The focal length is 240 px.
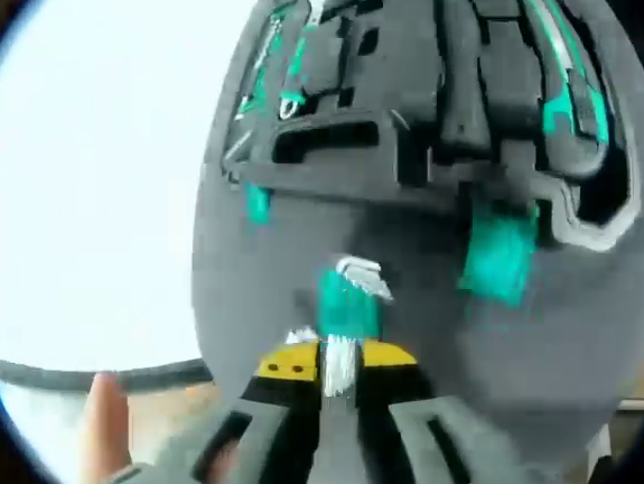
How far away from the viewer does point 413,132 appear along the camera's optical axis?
113mm

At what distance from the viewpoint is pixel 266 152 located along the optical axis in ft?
0.637

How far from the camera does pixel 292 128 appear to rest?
168 millimetres

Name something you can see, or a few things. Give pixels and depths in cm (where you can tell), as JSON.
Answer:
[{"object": "toolbox", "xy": [307, 247], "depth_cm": 21.0}, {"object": "white worktop", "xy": [94, 191]}, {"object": "black foam insert", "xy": [419, 135], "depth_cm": 11.1}, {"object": "wrench", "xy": [301, 50], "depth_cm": 16.6}]

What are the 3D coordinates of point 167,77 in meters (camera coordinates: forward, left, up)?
(0.339, 0.342, 0.347)

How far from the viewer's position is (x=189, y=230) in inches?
18.99

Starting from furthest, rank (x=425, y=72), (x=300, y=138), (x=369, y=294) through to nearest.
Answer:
(x=300, y=138), (x=369, y=294), (x=425, y=72)

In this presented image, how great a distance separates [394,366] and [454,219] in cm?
8.9

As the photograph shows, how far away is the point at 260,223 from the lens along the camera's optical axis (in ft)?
0.872

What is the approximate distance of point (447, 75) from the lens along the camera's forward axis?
8.8 cm

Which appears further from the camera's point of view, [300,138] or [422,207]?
[300,138]

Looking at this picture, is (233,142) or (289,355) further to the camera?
(233,142)

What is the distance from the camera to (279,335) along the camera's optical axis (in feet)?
0.787

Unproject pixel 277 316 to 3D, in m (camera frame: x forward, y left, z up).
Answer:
(0.243, 0.048, -0.079)

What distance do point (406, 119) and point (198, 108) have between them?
505 millimetres

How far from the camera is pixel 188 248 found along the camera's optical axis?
488mm

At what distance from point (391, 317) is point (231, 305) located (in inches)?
10.02

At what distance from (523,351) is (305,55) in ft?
0.894
